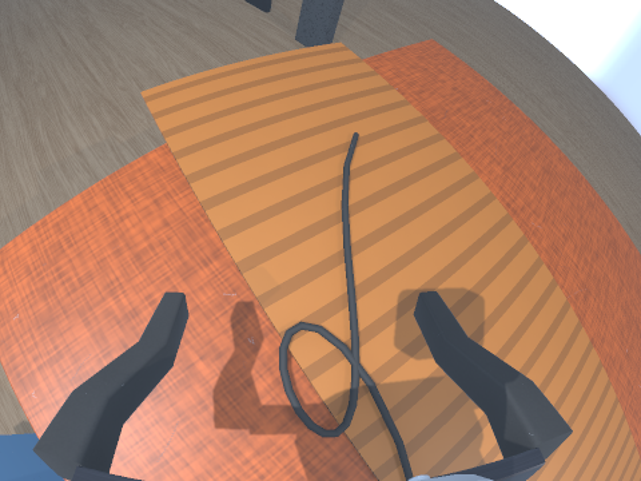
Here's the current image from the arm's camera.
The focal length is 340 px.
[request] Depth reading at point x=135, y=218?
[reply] 19.7 centimetres, roughly.
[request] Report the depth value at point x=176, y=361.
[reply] About 16.6 centimetres from the camera.
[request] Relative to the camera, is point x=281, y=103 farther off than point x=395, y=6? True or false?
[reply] false
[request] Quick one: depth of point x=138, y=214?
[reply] Close to 19.9 centimetres.
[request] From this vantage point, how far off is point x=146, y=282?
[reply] I'd estimate 18.1 centimetres.
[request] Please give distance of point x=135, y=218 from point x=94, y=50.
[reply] approx 160.5 centimetres
